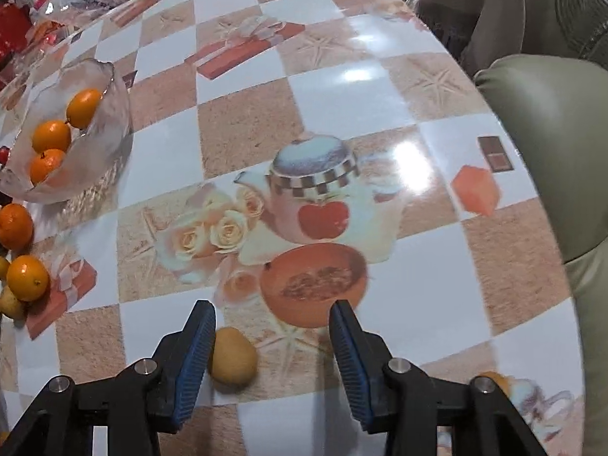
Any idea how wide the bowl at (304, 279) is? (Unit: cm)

5.3 cm

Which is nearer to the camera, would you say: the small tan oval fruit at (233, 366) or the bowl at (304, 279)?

the small tan oval fruit

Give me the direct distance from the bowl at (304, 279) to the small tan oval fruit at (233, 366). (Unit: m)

About 0.054 m apart.

